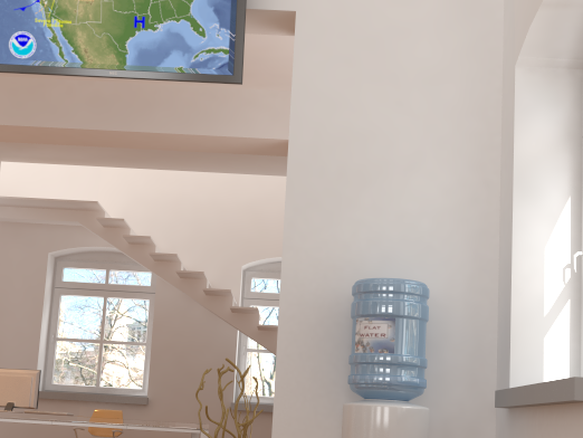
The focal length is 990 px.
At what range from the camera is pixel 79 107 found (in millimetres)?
7868

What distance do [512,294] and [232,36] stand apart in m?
1.97

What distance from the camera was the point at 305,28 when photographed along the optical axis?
213 inches

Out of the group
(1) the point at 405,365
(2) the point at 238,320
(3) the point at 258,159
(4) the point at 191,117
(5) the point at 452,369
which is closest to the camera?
(1) the point at 405,365

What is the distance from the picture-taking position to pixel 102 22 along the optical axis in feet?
17.3

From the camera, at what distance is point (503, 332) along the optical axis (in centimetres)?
493

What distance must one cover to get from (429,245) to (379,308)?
65 cm

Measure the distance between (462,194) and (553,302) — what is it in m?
0.77

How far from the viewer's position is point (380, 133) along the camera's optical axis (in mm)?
5280

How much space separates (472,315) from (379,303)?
0.68 m

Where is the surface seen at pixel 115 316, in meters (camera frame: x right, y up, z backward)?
(-2.43, -1.35, -13.58)

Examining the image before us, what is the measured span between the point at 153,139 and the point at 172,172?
385cm

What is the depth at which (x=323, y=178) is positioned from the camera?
17.2 feet

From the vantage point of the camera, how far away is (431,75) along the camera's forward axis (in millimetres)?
5347

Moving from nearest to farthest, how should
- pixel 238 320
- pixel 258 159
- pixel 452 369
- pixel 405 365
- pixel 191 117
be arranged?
pixel 405 365 < pixel 452 369 < pixel 191 117 < pixel 258 159 < pixel 238 320

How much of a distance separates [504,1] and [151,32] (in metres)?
1.91

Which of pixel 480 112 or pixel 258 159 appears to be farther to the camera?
pixel 258 159

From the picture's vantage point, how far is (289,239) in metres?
5.16

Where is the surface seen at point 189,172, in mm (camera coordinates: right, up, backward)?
(-1223, 552, -11838)

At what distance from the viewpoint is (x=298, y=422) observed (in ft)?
16.3

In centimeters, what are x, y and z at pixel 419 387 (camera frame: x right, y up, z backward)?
(60, -79, -464)

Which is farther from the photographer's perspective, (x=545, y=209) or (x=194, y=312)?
(x=194, y=312)

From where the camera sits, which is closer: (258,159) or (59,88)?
(59,88)
